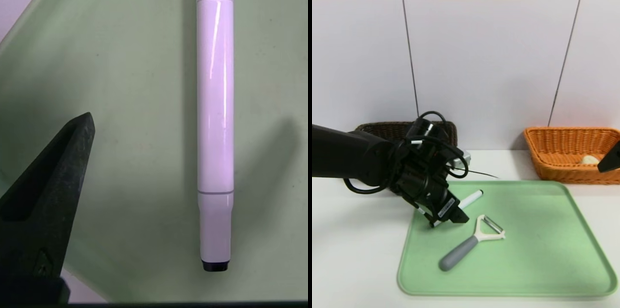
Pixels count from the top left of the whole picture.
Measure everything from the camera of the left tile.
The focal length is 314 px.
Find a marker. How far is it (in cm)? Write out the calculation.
Pixel: (215, 118)
Endpoints: (197, 115), (233, 115)
Apparent size = 233 − 197 = 36 px
Physical size ≈ 1.6 cm
Depth = focal length × physical size ÷ apparent size = 314 × 1.6 ÷ 36 = 14.0 cm
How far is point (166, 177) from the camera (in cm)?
14.9
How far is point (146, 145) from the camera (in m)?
0.148
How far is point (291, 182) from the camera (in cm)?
14.7
